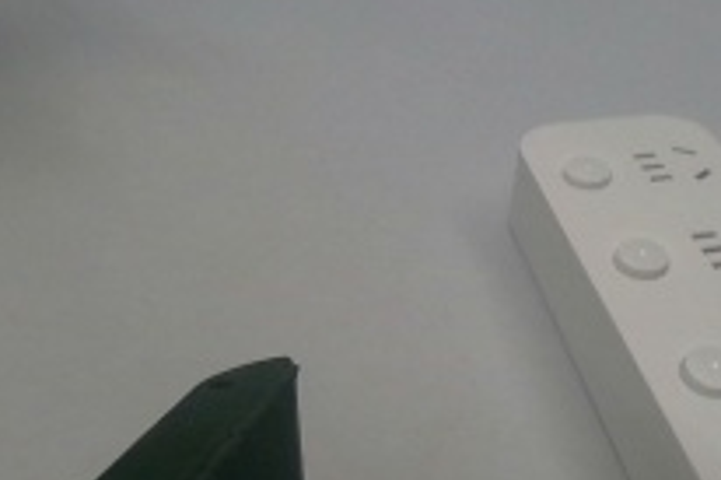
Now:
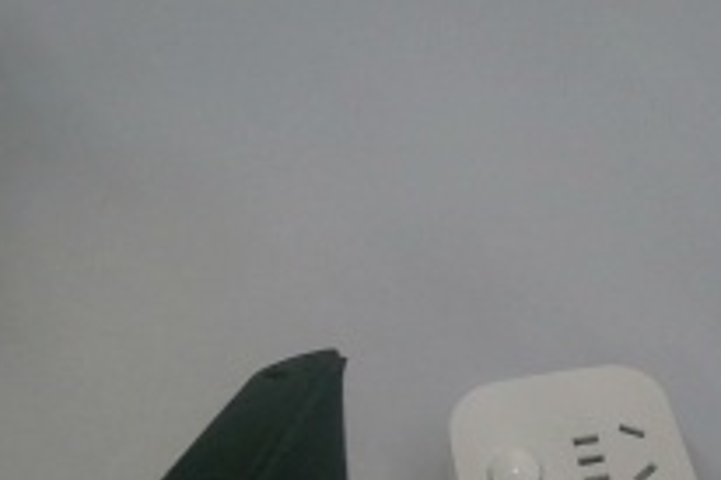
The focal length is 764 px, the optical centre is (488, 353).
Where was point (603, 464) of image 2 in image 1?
[664, 169]
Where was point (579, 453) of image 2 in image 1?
[641, 162]
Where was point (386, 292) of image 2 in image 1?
[429, 121]
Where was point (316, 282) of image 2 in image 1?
[363, 115]
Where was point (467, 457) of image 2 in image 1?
[540, 166]
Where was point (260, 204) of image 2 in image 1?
[302, 69]
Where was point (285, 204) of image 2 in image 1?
[325, 69]
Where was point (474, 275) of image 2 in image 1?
[506, 111]
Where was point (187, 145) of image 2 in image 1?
[227, 35]
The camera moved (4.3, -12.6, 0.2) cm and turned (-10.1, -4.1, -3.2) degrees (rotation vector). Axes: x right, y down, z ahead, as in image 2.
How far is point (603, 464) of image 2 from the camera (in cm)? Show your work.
Same point in image 1: (664, 169)
Lens distortion: small
With the camera's turn undone = (664, 169) rotated by (10.1, 4.1, 3.2) degrees = (750, 26)
Disparity in y = 26 − 464 = -438 px
Pixels from centre = 26 − 353 = -327 px
Depth = (focal length × move down − pixels from centre × move ahead) ÷ disparity = (764 × (-12.6) − (-327) × 0.2) ÷ (-438) = (-9626.4 − (-65.4)) ÷ (-438) = -9561 ÷ (-438) = 21.8 cm
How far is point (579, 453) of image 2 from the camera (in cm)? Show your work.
Same point in image 1: (641, 162)
Lens distortion: small
With the camera's turn undone = (641, 162) rotated by (10.1, 4.1, 3.2) degrees = (726, 17)
Disparity in y = 17 − 453 = -436 px
Pixels from centre = 17 − 353 = -336 px
Depth = (focal length × move down − pixels from centre × move ahead) ÷ disparity = (764 × (-12.6) − (-336) × 0.2) ÷ (-436) = (-9626.4 − (-67.2)) ÷ (-436) = -9559.2 ÷ (-436) = 21.9 cm
